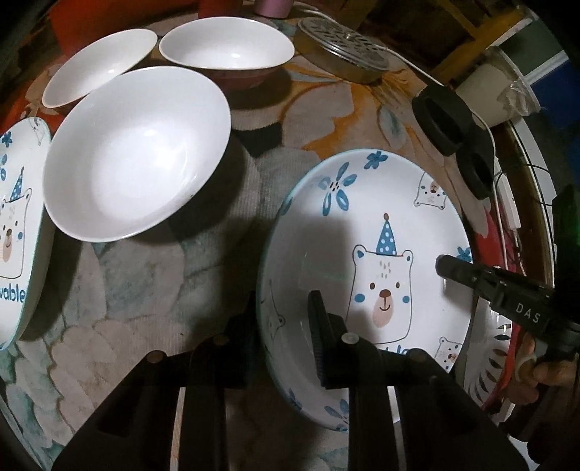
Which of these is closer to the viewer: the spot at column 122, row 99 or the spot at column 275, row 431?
the spot at column 122, row 99
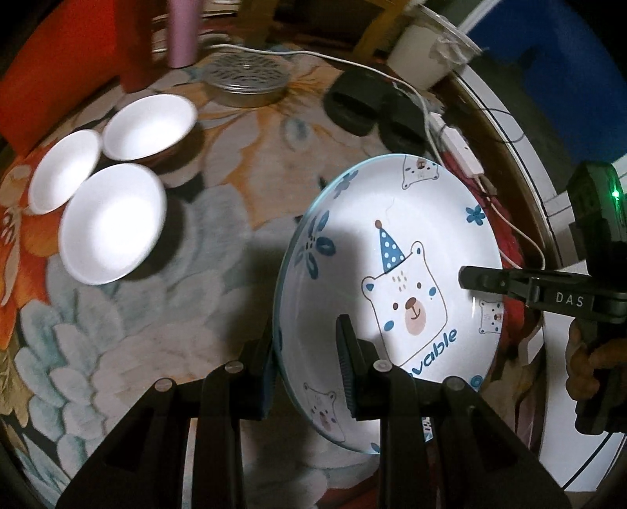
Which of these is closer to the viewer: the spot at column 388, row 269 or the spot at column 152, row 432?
the spot at column 152, row 432
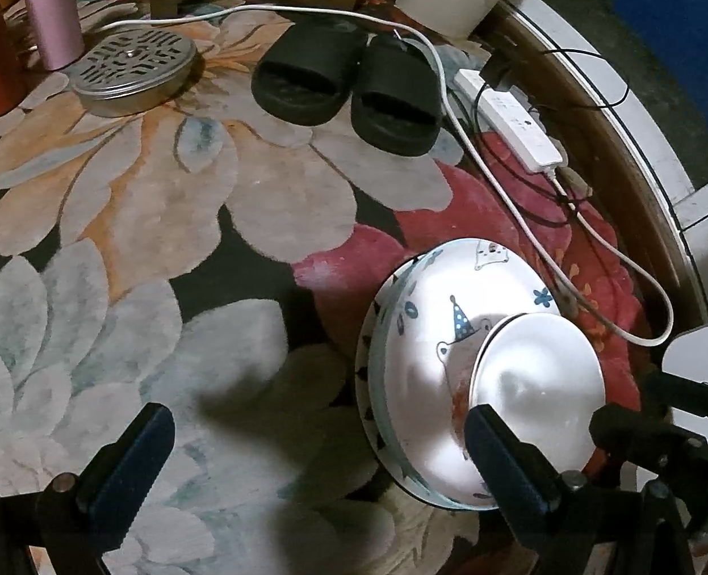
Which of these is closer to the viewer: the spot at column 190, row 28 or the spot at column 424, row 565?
the spot at column 424, row 565
